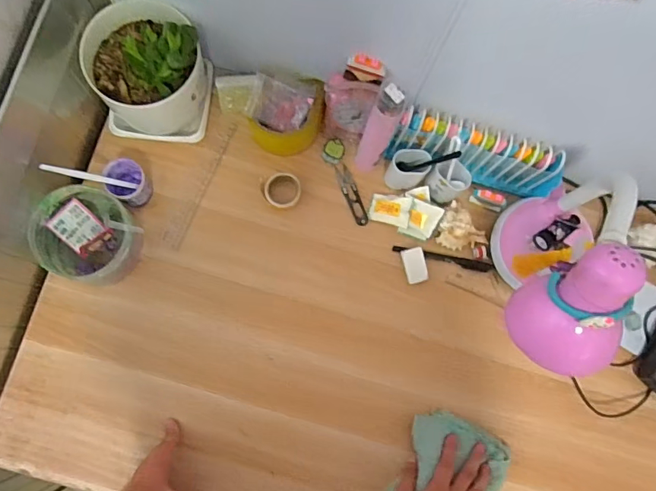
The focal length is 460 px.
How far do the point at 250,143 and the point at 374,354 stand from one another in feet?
1.142

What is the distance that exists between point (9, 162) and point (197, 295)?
257 millimetres

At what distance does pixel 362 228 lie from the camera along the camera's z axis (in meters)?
0.657

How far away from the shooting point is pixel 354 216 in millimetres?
660

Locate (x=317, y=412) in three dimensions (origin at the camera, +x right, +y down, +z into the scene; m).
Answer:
(-0.014, 0.230, 0.610)

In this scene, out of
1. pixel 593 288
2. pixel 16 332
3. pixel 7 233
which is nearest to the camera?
pixel 593 288

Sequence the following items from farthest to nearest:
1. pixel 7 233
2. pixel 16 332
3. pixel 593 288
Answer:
pixel 16 332, pixel 7 233, pixel 593 288

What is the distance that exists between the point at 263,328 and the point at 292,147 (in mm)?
249

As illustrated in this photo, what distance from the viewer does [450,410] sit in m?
0.623

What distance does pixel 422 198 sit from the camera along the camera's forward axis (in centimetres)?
66.1

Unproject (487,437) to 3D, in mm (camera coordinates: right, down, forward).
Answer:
(216, 262, 607)

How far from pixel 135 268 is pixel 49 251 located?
4.32 inches

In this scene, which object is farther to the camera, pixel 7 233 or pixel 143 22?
pixel 143 22

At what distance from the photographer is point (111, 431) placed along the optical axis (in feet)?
1.892

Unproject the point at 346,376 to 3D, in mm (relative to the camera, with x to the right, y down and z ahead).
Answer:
(25, 184, 625)

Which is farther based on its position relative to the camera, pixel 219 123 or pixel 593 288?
pixel 219 123

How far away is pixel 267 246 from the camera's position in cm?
63.7

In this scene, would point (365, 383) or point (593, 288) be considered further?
point (365, 383)

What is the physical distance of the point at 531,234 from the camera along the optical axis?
640mm

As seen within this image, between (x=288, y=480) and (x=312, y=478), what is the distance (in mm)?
32

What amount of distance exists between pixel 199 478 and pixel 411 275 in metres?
0.391

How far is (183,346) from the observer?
0.599 m

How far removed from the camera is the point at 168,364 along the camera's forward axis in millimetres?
591
